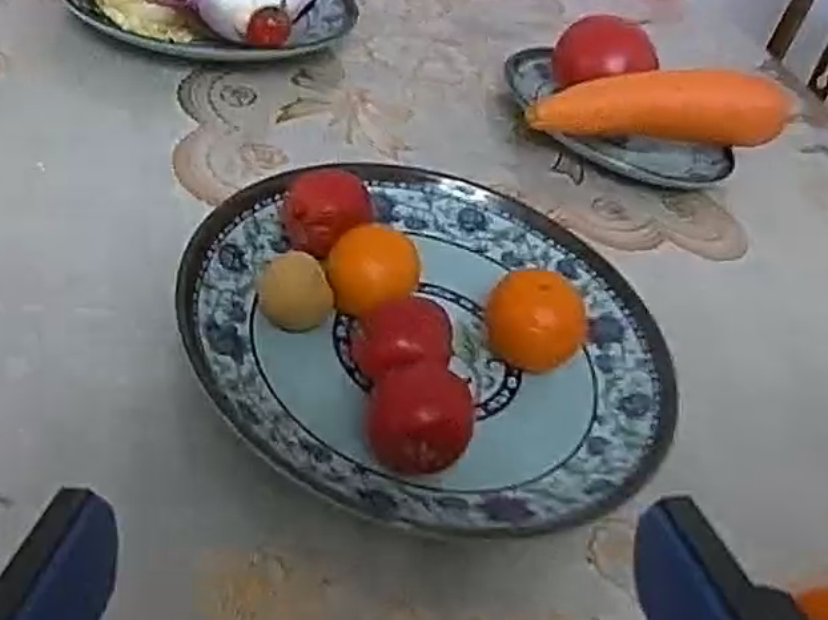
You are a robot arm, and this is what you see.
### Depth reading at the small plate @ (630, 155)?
Roughly 17in.

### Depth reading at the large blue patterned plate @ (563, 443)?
Roughly 10in.

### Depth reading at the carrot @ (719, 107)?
Roughly 16in.

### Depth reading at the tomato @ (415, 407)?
Roughly 9in.

